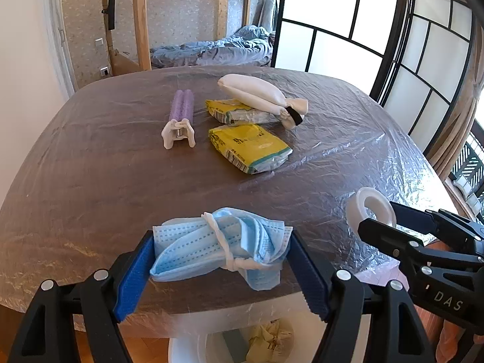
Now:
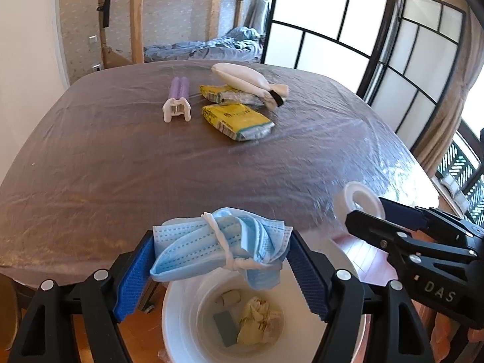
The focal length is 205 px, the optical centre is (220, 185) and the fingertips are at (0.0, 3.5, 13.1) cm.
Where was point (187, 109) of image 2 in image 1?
[190, 134]
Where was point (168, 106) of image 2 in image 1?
[169, 130]
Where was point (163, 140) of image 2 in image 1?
[164, 173]
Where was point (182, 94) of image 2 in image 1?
[185, 113]
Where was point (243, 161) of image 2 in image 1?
[257, 201]
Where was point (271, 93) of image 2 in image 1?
[289, 109]
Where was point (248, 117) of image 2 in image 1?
[262, 142]
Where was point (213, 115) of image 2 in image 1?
[221, 141]
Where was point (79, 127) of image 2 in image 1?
[75, 152]
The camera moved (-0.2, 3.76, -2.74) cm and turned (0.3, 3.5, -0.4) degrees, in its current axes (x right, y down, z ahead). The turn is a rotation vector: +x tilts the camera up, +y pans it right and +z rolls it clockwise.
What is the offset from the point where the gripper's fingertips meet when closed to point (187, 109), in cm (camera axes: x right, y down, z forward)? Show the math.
Match in image 1: (190, 134)
Lens distortion: too large to triangulate
Estimated depth ≈ 22.2 cm
Right of the camera ≈ -3.8 cm
Down from the camera ≈ -8.7 cm
Offset = (right, down, depth) - fingertips = (-3.8, -8.7, 22.2) - (0.0, 3.5, 13.1) = (-3.8, -12.2, 9.1) cm
Would the fingertips close on that exact spot? no
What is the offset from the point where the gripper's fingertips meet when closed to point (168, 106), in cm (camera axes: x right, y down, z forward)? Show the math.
Match in image 1: (169, 130)
Lens distortion: too large to triangulate
Estimated depth ≈ 21.6 cm
Right of the camera ≈ -5.9 cm
Down from the camera ≈ -9.0 cm
Offset = (right, down, depth) - fingertips = (-5.9, -9.0, 21.6) - (0.0, 3.5, 13.1) = (-5.9, -12.5, 8.5) cm
Would the fingertips close on that exact spot? no
